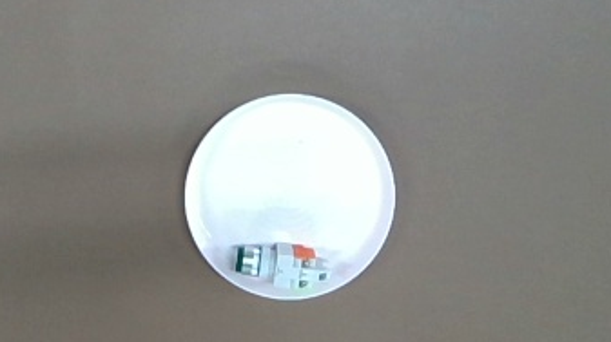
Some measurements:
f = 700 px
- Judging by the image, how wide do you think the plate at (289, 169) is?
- I'd say 18.5 cm.
